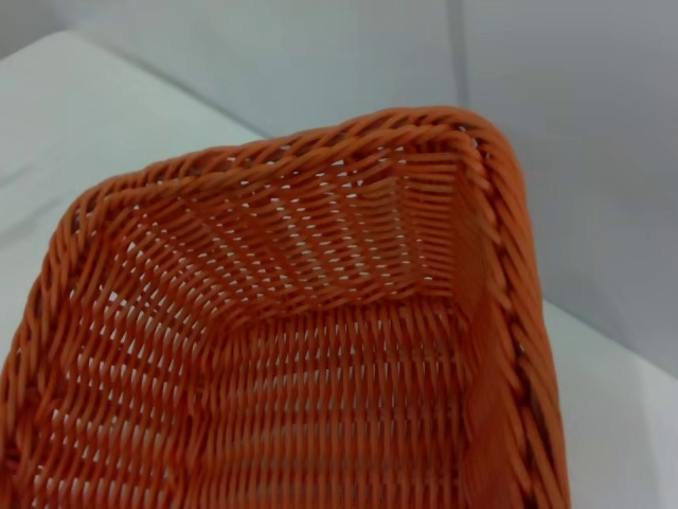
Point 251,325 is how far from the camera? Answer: approximately 0.409 m
